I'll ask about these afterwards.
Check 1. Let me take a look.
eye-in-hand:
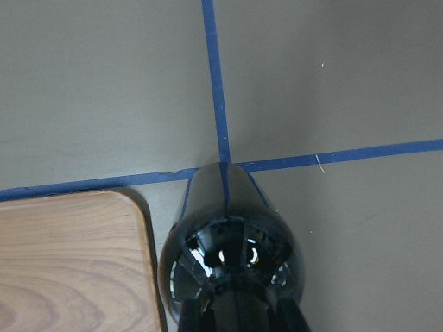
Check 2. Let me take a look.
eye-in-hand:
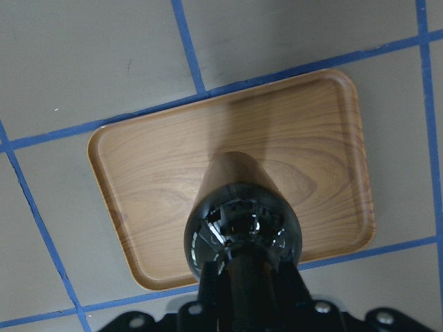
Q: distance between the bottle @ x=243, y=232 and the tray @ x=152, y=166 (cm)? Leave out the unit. 22.3
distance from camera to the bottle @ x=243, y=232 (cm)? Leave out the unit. 16.9
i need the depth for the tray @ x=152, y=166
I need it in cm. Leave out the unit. 36.9
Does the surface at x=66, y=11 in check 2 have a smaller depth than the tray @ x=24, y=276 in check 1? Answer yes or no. Yes
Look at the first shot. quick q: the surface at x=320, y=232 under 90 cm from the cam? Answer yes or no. Yes
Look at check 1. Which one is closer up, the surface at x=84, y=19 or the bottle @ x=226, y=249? bottle @ x=226, y=249
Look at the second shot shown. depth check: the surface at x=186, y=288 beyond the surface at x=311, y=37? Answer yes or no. Yes
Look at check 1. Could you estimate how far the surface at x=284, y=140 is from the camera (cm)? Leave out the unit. 37.2
